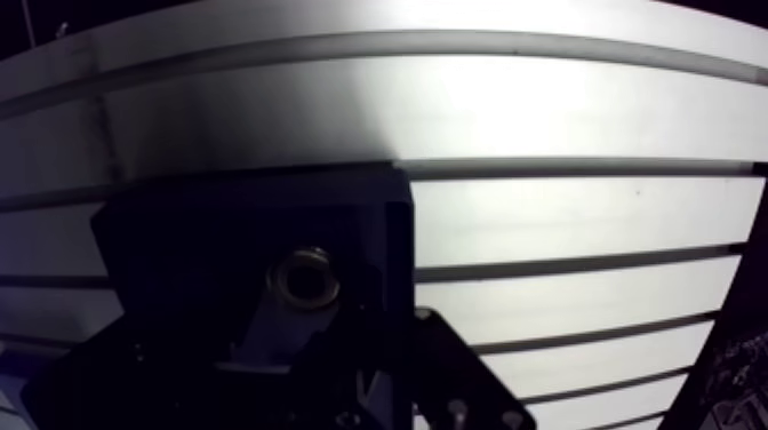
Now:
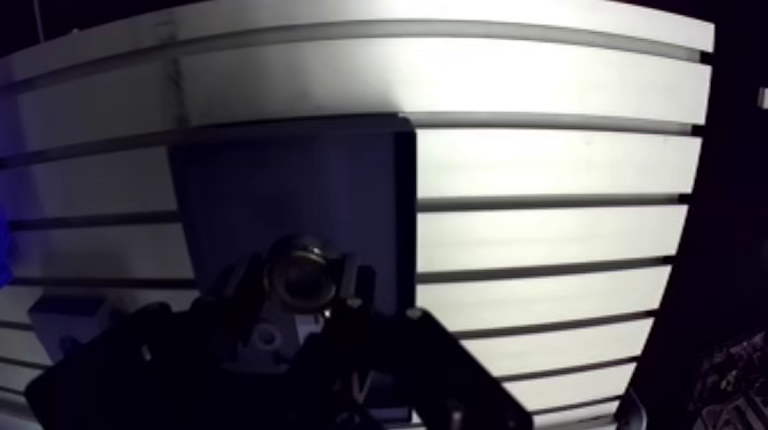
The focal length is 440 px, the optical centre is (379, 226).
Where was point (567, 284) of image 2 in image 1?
[596, 348]
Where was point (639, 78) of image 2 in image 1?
[703, 107]
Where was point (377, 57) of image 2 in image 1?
[364, 85]
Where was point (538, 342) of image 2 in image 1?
[558, 406]
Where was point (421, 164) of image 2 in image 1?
[423, 225]
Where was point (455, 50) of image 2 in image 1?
[471, 74]
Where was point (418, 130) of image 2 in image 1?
[417, 186]
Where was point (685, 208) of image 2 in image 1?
[735, 257]
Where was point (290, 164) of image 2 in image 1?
[253, 229]
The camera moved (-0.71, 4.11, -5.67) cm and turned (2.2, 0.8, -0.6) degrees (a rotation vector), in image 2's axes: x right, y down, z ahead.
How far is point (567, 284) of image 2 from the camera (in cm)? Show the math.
Same point in image 1: (596, 348)
Lens distortion: too large to triangulate
Depth by eye ≈ 28.0 cm
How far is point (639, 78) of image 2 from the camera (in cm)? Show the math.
Same point in image 1: (703, 107)
Lens distortion: too large to triangulate
Depth by eye ≈ 21.7 cm
